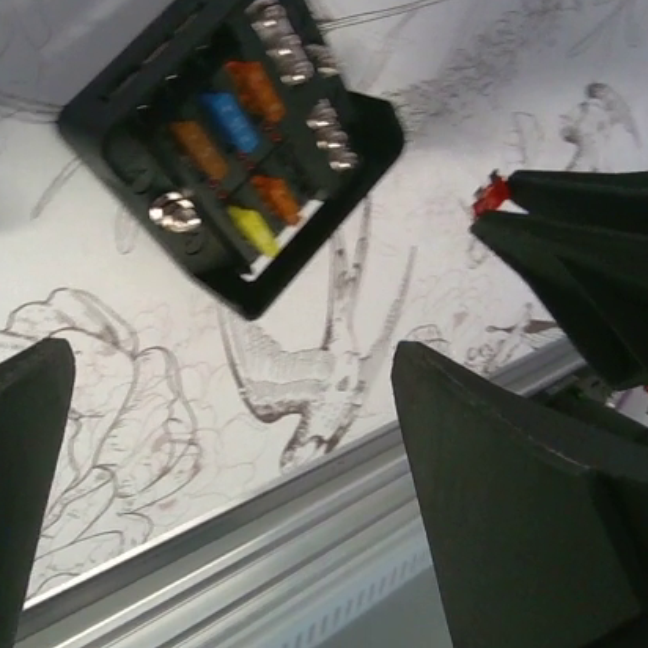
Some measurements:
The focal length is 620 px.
How much left-right adjustment before the fingers are lined up with the thin orange fuse located at [191, 134] (mm)? Answer: Maybe 6 mm to the left.
Tell me the along-axis distance from the gripper's tips to the thin orange fuse located at [191, 134]. Give it in mm. Answer: About 54 mm, forward only.
Which way is the blue fuse located at [222, 103] from the fingertips, left or right, and how far (mm)? Answer: From here, 2 mm to the right.
The gripper needs to line up with the yellow fuse located at [246, 219]; what side-to-side move does that take (mm)? Answer: Approximately 9 mm to the right.
